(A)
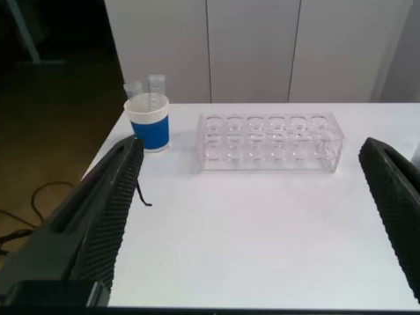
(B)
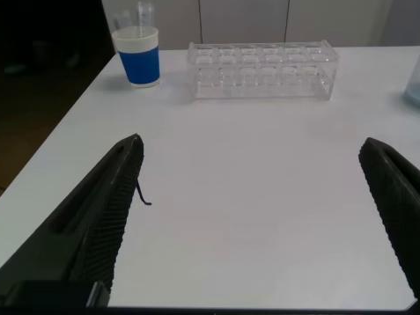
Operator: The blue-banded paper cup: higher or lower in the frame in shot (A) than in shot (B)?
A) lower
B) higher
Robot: A
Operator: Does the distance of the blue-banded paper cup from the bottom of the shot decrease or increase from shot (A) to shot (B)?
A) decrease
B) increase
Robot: B
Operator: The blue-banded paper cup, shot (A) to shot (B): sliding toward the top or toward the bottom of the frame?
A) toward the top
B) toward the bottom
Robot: A
